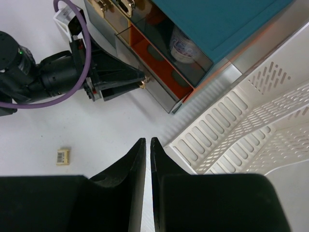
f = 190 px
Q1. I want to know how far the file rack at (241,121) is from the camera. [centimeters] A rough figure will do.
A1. ~46 cm

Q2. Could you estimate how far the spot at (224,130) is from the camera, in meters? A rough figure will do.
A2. ~0.46 m

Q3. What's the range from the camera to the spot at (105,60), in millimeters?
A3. ~301 mm

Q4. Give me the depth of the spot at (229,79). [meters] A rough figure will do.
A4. ~0.50 m

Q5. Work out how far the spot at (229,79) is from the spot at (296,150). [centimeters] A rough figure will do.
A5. ~23 cm

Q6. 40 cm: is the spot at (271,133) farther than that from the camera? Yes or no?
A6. Yes

